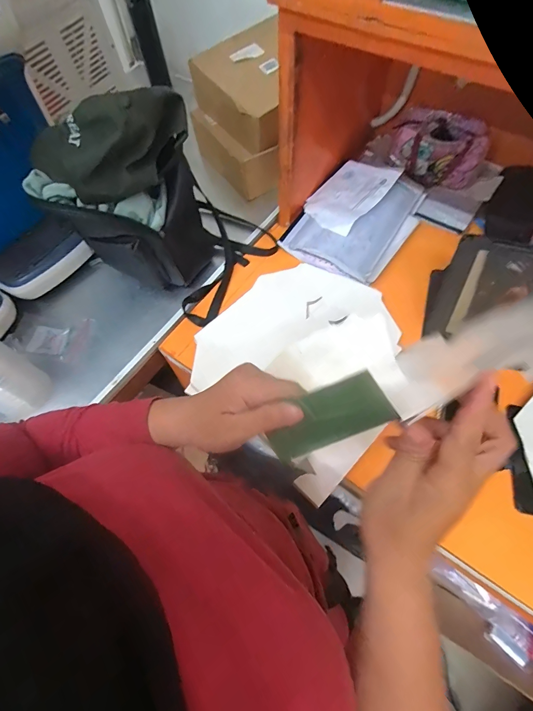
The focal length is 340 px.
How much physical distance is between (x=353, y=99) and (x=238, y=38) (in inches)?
10.78

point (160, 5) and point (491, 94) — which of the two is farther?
point (160, 5)

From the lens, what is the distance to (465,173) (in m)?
0.739

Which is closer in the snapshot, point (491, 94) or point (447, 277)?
point (447, 277)

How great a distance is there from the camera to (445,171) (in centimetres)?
73.4

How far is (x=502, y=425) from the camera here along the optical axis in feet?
0.747

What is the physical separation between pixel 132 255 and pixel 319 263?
0.357 m

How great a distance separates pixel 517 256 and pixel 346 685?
60.1cm

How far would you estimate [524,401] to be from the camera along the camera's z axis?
55.6cm

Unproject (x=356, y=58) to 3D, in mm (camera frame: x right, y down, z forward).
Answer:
(181, -596, 689)

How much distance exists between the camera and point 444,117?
76.0 centimetres

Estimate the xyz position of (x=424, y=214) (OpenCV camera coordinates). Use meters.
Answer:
(0.339, -0.302, 0.735)

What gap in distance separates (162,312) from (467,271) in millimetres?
548

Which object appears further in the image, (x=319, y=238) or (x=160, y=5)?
(x=160, y=5)

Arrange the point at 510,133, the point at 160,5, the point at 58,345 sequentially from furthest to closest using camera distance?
1. the point at 160,5
2. the point at 510,133
3. the point at 58,345

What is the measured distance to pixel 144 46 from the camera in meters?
0.929

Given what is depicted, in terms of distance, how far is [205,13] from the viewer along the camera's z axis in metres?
0.927

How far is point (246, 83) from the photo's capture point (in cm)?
72.5

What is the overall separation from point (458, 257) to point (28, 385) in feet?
2.432

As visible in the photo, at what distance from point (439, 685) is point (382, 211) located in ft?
2.358

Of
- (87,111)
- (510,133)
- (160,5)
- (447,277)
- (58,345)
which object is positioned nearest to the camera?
(87,111)

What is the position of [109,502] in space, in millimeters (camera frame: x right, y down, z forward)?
(-106, 99, 230)

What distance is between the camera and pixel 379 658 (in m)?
0.240
